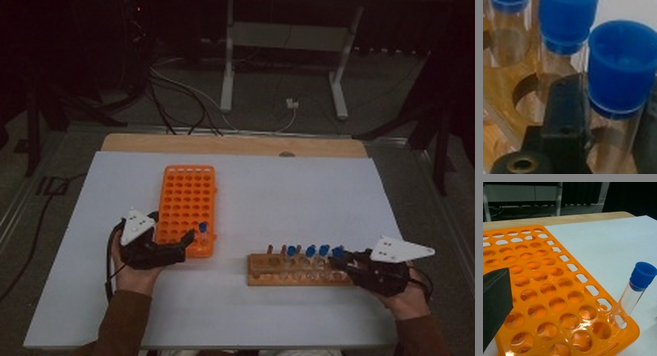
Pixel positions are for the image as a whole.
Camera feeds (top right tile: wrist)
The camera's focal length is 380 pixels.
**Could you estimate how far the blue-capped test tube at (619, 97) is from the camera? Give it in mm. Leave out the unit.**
77

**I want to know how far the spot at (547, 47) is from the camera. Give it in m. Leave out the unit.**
0.094

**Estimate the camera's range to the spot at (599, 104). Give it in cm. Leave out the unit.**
8.0

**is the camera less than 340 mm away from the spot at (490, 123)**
Yes

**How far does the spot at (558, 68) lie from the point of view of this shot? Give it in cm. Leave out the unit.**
9.8

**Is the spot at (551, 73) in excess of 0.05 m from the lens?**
Yes

